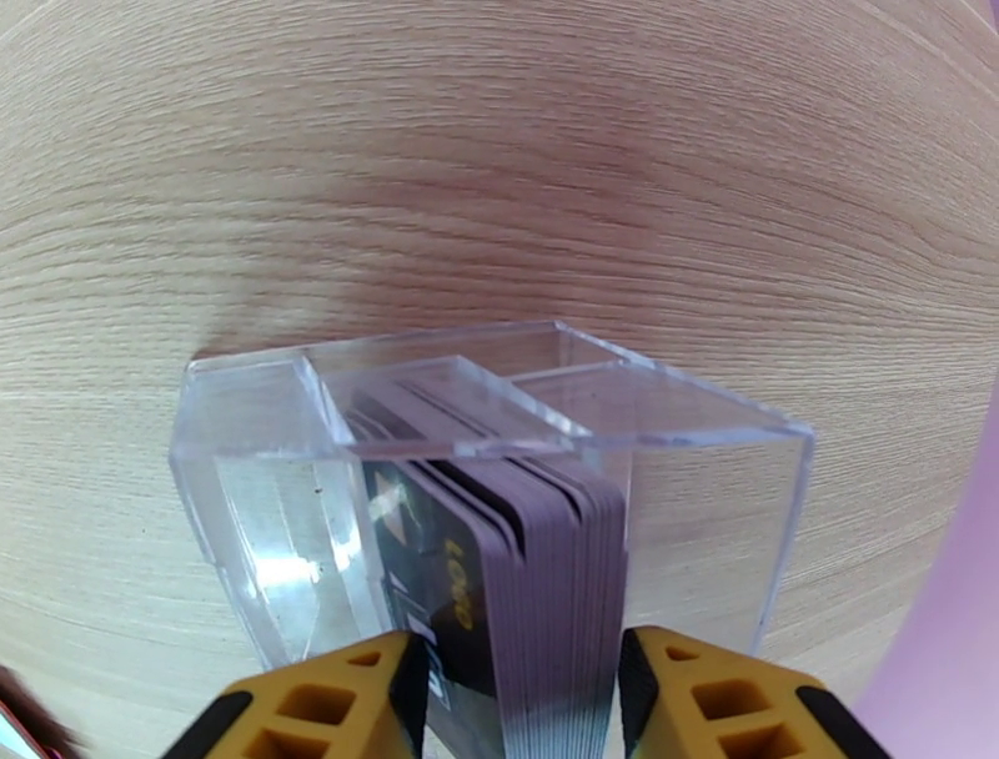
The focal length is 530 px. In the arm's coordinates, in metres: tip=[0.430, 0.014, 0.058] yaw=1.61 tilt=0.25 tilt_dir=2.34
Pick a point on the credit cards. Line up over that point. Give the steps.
Credit cards: at (548, 549)
Where the gripper would land: (530, 653)
Error right in the image ≈ 0.000 m
Error up in the image ≈ 0.032 m
Image right, in the arm's axes = (cos(yaw), sin(yaw)) = (cos(1.61), sin(1.61)) = (-0.039, 0.999)
Image up, in the arm's axes = (-sin(yaw), cos(yaw)) = (-0.999, -0.039)
Move = error right × image right + error up × image up = 0.000 × (-0.039, 0.999) + 0.032 × (-0.999, -0.039) = (-0.032, -0.001) m
Target = tip + move = (0.430, 0.014) + (-0.032, -0.001) = (0.398, 0.013) m
Distance to move = √((-0.032)² + (-0.001)²) = 0.032 m
Lined up already (within 0.02 m)? 0.032 ≥ 0.02, so no
